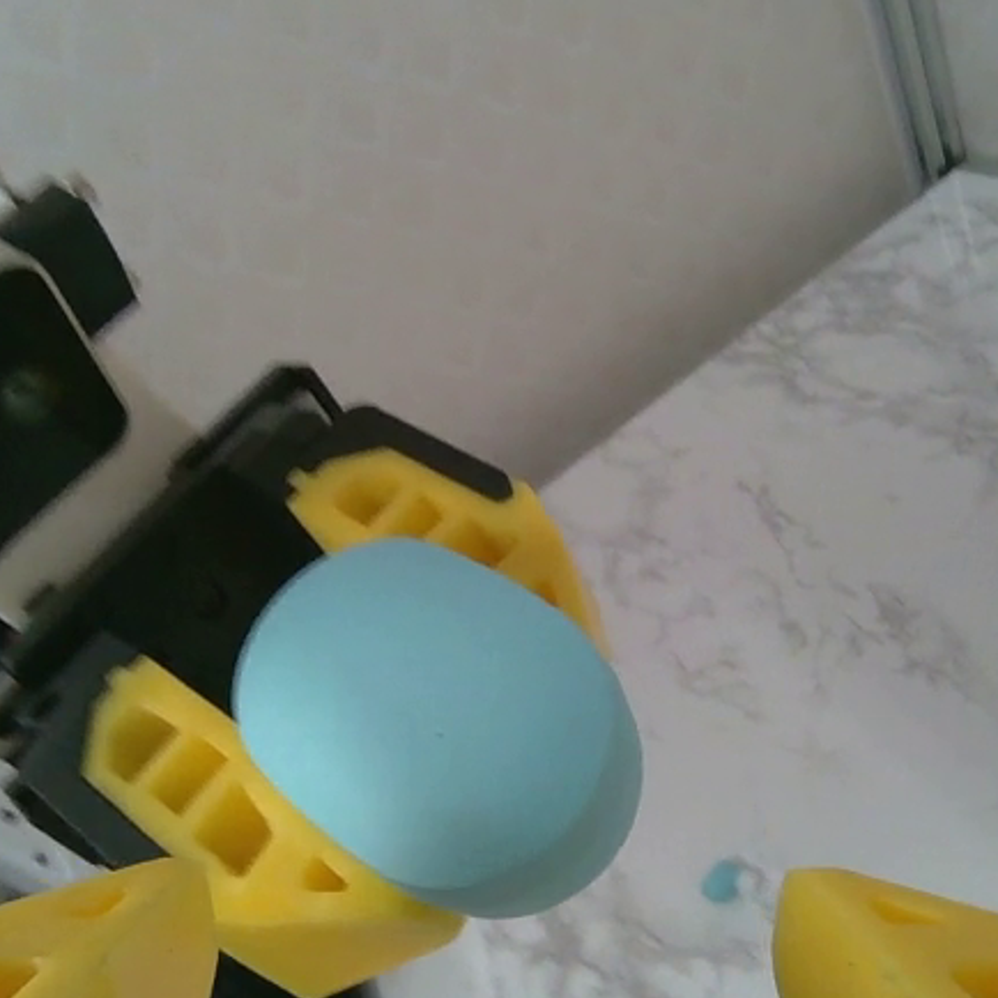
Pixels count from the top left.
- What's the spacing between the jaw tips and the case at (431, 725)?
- 25 mm.
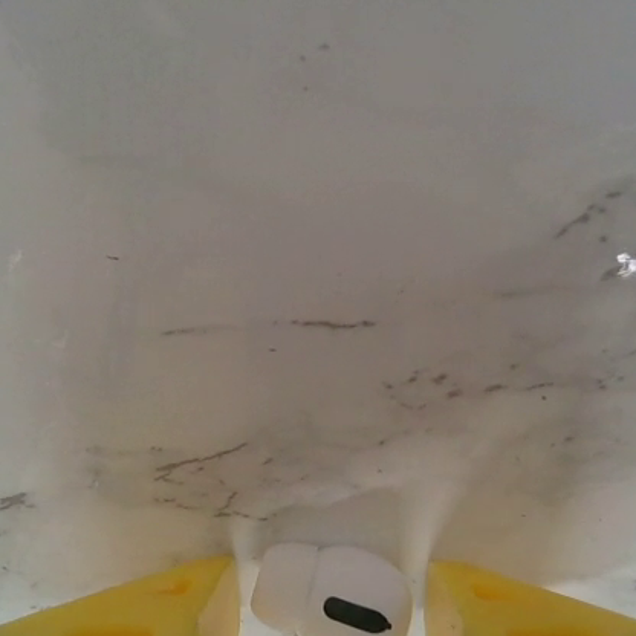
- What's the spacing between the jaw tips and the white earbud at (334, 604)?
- 9 mm.
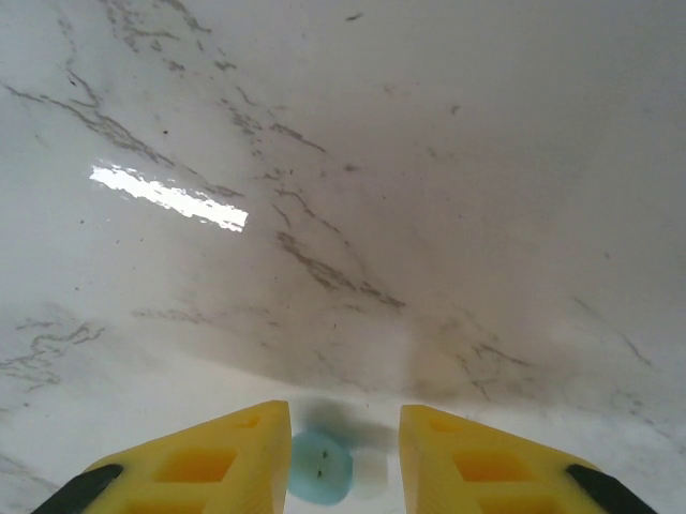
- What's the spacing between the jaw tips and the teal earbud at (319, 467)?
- 11 mm.
